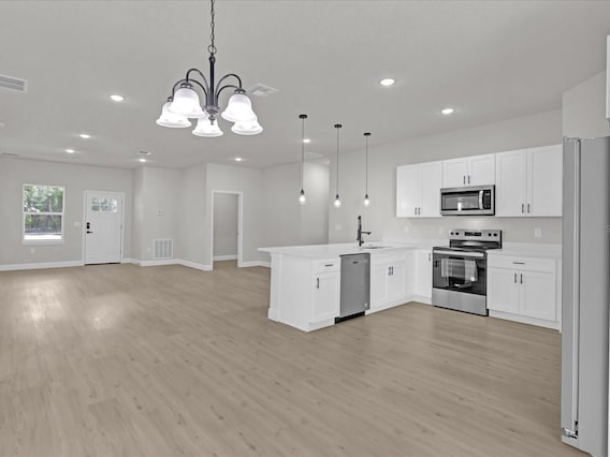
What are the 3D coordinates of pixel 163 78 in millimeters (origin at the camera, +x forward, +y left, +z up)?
(3869, 1510, 1600)

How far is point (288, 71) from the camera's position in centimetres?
367

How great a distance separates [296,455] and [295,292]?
2472mm

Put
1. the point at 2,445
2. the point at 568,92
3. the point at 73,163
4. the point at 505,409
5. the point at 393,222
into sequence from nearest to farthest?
1. the point at 2,445
2. the point at 505,409
3. the point at 568,92
4. the point at 393,222
5. the point at 73,163

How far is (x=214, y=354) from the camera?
353 centimetres

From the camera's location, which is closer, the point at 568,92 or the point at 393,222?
the point at 568,92

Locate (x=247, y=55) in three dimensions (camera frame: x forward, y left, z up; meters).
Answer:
(3.33, 0.53, 1.59)

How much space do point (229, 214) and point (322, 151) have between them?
5131mm

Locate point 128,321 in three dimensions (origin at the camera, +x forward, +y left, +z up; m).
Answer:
(4.62, 2.26, -1.18)

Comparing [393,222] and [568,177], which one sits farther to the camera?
[393,222]

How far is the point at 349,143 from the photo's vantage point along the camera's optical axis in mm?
6822

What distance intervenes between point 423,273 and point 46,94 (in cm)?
572

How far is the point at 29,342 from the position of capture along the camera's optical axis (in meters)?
3.79

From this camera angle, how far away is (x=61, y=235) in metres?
9.59

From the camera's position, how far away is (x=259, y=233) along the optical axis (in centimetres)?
1030

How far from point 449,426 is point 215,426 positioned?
1.49 meters

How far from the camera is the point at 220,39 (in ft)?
9.95

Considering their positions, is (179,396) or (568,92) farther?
(568,92)

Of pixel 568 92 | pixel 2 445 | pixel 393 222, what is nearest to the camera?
pixel 2 445

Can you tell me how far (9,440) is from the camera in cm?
213

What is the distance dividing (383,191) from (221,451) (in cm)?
556

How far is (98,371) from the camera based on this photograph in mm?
3096

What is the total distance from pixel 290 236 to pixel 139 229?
433 centimetres
